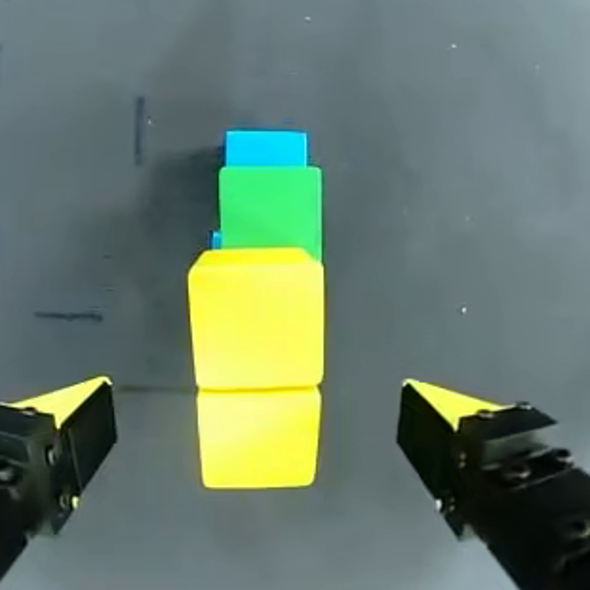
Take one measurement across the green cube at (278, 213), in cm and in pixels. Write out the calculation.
Real size ≈ 2.9 cm
Endpoints: (221, 213), (320, 213)
Apparent size = 320 - 221 = 99 px
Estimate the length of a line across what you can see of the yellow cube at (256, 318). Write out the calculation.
Real size ≈ 3.0 cm
Endpoints: (191, 318), (322, 318)
Apparent size = 322 - 191 = 131 px
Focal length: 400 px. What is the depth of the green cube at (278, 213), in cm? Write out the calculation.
Depth = focal length × real size / apparent size = 400 × 2.9 / 99 = 11.7 cm
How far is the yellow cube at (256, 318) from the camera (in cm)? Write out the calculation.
Depth = focal length × real size / apparent size = 400 × 3.0 / 131 = 9.2 cm
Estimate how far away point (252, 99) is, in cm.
17.3
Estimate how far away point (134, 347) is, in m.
0.180
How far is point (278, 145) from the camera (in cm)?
14.6
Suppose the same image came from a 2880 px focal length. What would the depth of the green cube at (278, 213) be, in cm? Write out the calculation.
Depth = focal length × real size / apparent size = 2880 × 2.9 / 99 = 84.4 cm
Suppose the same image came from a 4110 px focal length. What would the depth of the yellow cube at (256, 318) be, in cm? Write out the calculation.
Depth = focal length × real size / apparent size = 4110 × 3.0 / 131 = 94.1 cm
